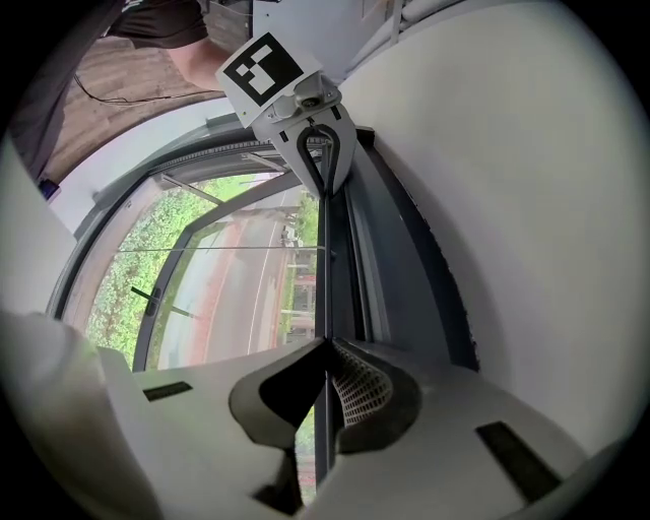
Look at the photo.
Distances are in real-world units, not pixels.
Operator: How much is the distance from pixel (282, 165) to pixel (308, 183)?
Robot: Roughly 0.324 m
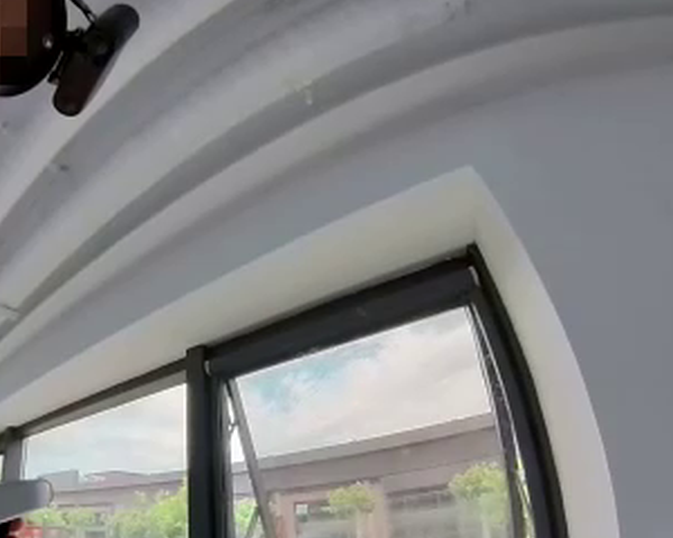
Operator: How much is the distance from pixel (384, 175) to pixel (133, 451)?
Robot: Roughly 1.230 m
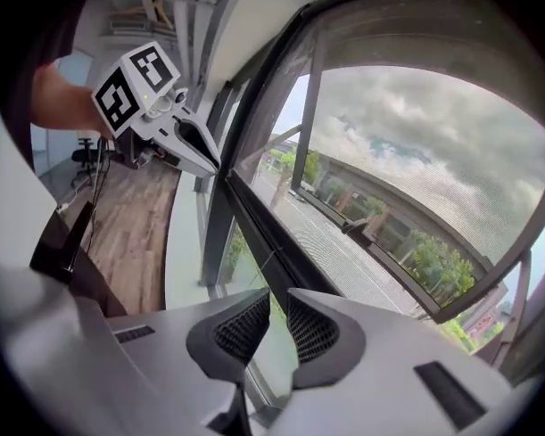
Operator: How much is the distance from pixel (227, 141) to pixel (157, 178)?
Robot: Roughly 2.376 m
